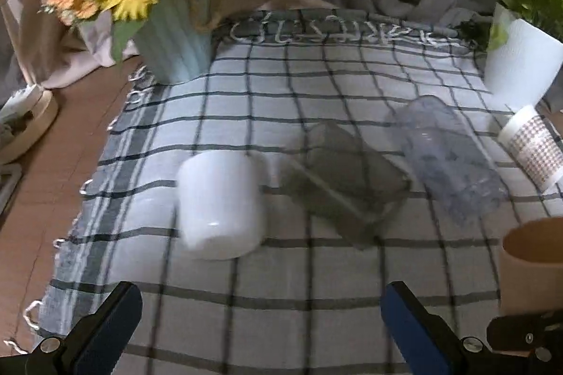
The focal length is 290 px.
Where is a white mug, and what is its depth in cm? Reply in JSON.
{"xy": [220, 224], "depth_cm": 19.7}
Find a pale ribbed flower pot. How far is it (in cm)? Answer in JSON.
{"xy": [175, 51], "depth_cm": 35.3}
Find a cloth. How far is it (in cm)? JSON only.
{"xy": [260, 374], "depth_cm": 17.9}
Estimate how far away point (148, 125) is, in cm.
34.8
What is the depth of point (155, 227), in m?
0.258
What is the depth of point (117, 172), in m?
0.304
